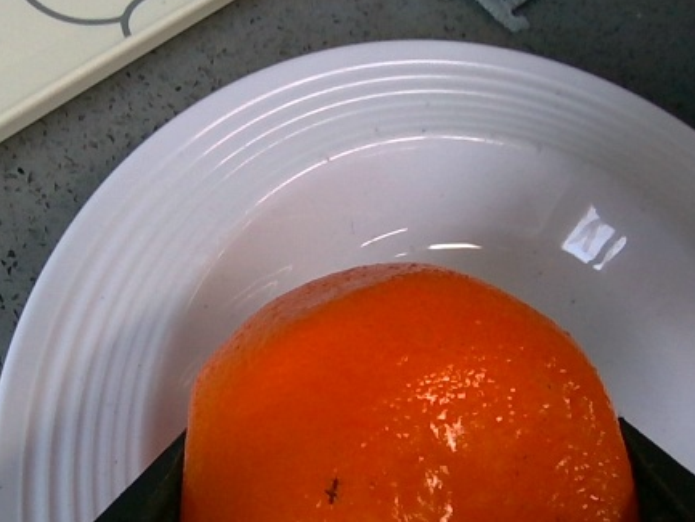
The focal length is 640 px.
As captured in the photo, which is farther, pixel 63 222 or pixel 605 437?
pixel 63 222

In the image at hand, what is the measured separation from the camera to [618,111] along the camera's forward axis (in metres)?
0.186

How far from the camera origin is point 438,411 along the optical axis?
0.076 meters

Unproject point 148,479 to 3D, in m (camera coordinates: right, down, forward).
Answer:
(-0.025, 0.028, 0.080)

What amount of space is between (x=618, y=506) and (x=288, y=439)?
0.043m

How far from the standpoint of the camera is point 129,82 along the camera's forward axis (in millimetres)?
200

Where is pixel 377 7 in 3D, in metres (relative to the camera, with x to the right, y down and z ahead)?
(0.011, -0.090, 0.234)

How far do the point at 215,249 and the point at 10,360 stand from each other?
0.049m

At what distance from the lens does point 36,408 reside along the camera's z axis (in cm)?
11.9

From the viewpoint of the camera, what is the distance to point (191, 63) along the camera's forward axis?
0.207 m

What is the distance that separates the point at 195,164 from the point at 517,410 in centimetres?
10.1

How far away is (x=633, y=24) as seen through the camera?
0.255 m

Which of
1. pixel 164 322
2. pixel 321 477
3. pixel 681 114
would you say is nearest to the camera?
pixel 321 477

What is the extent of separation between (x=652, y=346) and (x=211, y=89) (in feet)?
0.497

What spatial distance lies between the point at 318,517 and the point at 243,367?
2.2 cm

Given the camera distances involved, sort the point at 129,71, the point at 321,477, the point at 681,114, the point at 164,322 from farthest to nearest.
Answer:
1. the point at 681,114
2. the point at 129,71
3. the point at 164,322
4. the point at 321,477

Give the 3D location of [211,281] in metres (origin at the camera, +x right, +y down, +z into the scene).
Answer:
(-0.031, 0.005, 0.147)

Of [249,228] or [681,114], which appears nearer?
[249,228]

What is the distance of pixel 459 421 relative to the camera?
76 millimetres

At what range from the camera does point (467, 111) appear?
0.588ft

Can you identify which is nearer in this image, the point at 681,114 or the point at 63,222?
the point at 63,222

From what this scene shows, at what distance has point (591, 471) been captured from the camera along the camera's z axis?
79 mm
